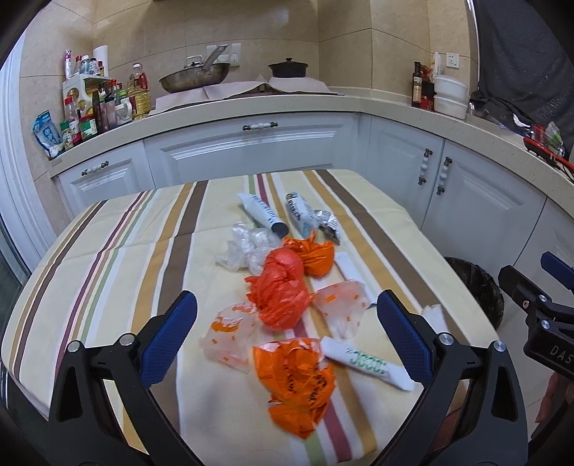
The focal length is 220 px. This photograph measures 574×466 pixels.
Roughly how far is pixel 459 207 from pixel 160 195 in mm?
776

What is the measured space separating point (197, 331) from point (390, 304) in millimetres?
179

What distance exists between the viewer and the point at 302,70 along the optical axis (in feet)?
2.69

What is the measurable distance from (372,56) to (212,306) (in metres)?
1.06

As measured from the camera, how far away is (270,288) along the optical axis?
19.1 cm

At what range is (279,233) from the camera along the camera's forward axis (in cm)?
28.3

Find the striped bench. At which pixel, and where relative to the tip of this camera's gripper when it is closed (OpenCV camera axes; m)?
[108, 258], offset (-0.293, 0.009, 0.140)

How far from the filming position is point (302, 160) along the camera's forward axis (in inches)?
31.46

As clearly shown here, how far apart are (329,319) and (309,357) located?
0.235 ft

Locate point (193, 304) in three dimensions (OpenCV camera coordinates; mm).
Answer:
(-52, 39, 108)

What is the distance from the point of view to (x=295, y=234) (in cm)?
31.3

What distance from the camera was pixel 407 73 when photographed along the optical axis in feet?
2.52

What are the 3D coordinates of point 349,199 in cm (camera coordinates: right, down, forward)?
(11.3, -6.0, 39.5)

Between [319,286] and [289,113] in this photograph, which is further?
[289,113]

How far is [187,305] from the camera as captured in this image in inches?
3.96

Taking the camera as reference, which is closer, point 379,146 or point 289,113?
point 289,113

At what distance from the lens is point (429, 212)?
1.956 ft
